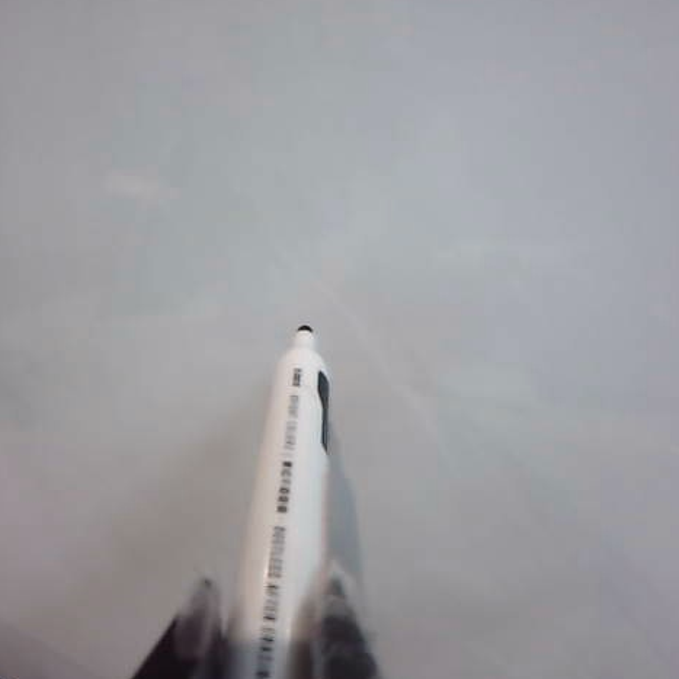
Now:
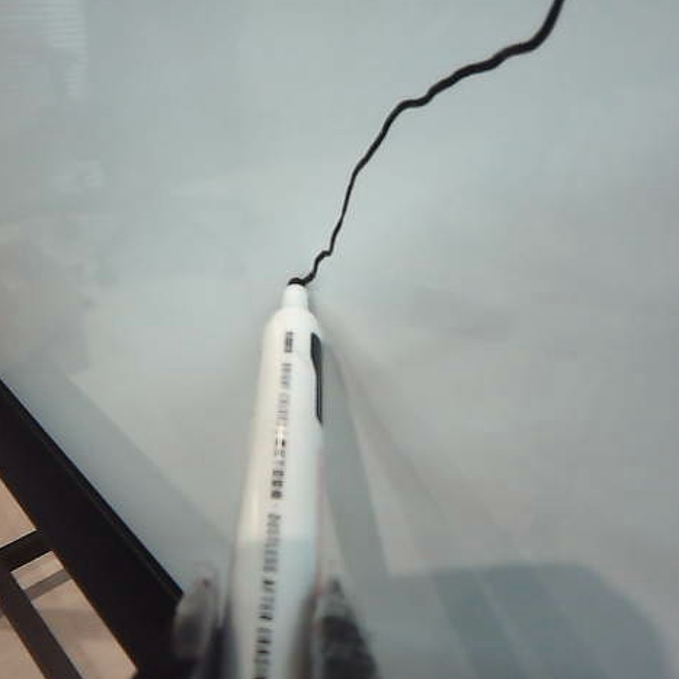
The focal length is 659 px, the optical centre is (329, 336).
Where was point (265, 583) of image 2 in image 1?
moved
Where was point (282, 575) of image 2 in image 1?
moved
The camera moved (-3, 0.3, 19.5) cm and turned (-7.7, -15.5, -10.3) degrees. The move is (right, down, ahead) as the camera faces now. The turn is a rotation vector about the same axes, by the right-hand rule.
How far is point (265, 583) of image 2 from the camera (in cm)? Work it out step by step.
Same point in image 1: it moved, so can't triangulate
Estimated depth ≈ 10.4 cm
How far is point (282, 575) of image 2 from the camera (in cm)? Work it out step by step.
Same point in image 1: it moved, so can't triangulate
Estimated depth ≈ 10.6 cm
